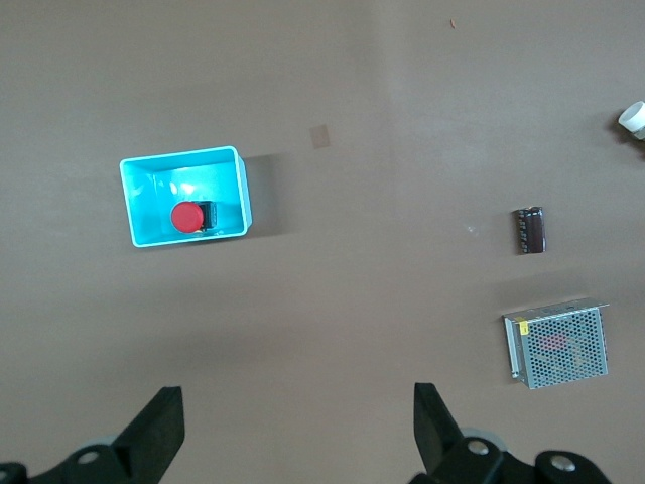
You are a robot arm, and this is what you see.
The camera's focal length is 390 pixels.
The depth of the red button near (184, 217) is four hundred seventy-one millimetres.
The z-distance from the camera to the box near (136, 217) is four hundred eighty-eight millimetres.
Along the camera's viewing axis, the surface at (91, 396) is five hundred seventy-five millimetres out.
